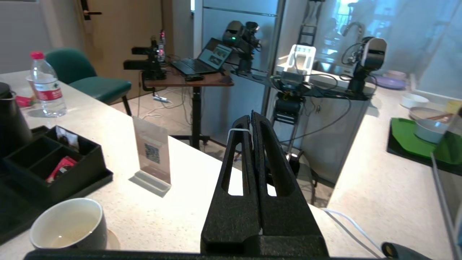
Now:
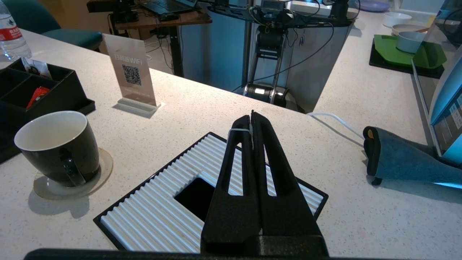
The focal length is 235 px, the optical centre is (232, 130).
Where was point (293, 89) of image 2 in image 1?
[307, 152]
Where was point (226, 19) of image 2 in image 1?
[247, 82]
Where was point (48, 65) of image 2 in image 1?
[78, 137]
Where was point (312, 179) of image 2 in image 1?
out of view
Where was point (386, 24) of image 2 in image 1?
[403, 104]
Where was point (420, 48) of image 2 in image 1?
[441, 141]
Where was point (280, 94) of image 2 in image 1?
[295, 155]
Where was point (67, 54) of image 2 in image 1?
[97, 113]
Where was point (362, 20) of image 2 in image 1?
[379, 97]
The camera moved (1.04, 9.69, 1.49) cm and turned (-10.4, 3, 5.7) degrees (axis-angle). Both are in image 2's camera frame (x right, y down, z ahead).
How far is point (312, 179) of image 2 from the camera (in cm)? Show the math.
Same point in image 1: out of view, so can't triangulate
Estimated depth ~ 39.2 cm
